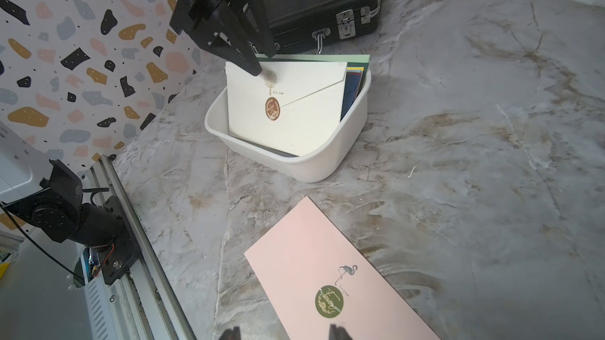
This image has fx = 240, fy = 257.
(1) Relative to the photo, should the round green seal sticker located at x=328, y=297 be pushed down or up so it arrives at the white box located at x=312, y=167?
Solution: up
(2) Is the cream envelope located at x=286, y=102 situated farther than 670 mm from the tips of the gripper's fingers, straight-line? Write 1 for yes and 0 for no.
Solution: 0
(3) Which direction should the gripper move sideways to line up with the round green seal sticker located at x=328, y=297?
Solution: right
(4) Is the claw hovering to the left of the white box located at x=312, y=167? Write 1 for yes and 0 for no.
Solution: 1
